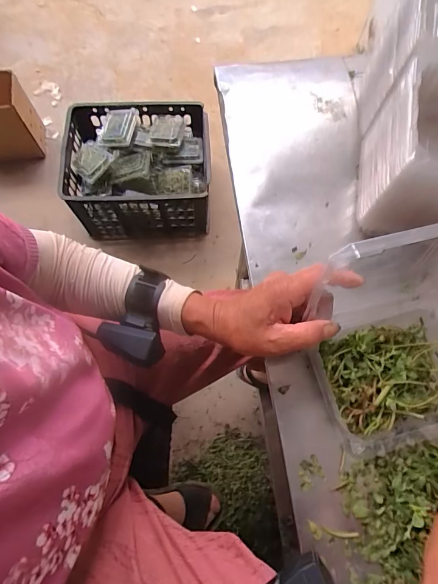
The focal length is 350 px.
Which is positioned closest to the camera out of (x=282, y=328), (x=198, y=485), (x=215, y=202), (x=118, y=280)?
(x=282, y=328)

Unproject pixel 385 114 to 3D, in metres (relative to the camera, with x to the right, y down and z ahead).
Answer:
(0.163, -0.174, 0.335)

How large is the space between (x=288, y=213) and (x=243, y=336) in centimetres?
17.4

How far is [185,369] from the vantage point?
511 millimetres

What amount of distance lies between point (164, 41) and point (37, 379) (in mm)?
1847

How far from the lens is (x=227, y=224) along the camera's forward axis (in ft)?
4.823

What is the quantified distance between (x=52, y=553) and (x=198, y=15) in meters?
2.288

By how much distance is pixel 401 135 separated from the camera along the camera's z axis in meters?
0.281

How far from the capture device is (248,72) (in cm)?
48.9

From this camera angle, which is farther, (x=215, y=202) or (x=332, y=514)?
(x=215, y=202)

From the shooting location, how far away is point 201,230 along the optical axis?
1.281 meters

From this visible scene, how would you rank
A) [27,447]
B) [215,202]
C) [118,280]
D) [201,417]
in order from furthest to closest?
[215,202]
[201,417]
[118,280]
[27,447]

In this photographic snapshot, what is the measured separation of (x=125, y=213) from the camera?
45.29 inches

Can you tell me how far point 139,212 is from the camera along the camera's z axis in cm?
114.4

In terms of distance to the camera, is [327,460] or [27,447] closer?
[27,447]

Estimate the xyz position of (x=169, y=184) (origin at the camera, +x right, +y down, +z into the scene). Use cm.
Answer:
(-16.9, -36.6, 117.8)

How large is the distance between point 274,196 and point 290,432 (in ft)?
0.864

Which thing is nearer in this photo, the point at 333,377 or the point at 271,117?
the point at 333,377

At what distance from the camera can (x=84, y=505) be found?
0.987 feet

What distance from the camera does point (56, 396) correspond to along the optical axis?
0.295 metres

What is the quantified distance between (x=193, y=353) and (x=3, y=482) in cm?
29.9

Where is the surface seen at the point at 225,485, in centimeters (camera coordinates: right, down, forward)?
(1.8, 52.7, 96.5)

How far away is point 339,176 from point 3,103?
4.108 ft
